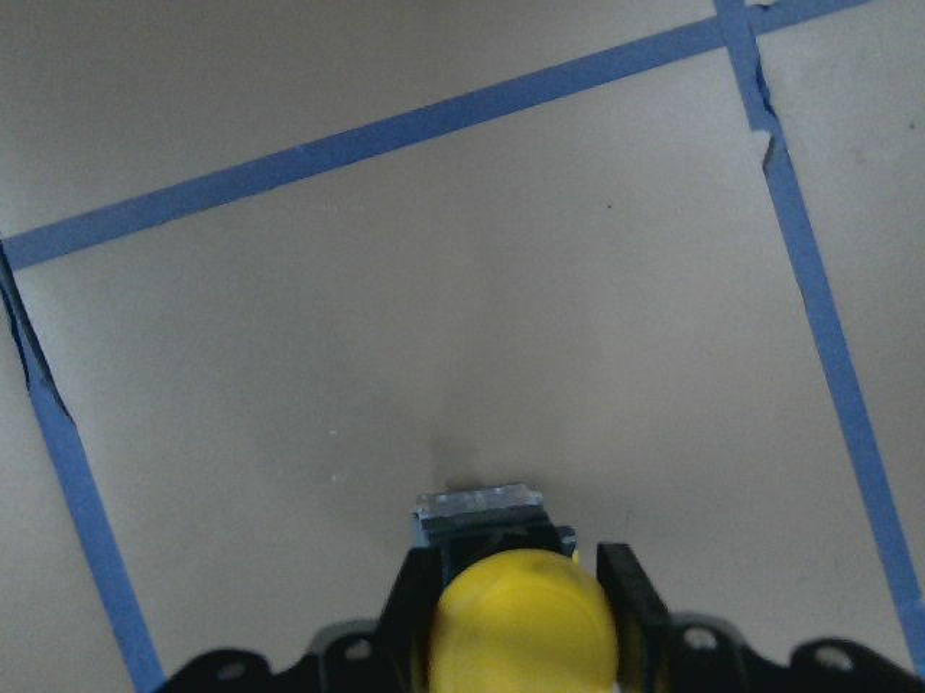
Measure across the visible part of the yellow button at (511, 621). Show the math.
Actual size ≈ 3.6 cm
Opposite edges: (434, 621), (613, 621)
Size in the image = 613 - 434 = 179 px
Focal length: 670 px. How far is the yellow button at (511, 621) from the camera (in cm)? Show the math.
Distance = focal length * actual size / size in the image = 670 * 3.6 / 179 = 13.5 cm
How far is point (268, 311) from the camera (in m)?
0.210
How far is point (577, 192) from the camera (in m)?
0.216
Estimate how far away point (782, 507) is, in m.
0.222
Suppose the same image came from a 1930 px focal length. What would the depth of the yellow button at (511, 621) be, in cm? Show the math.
Distance = focal length * actual size / size in the image = 1930 * 3.6 / 179 = 38.8 cm
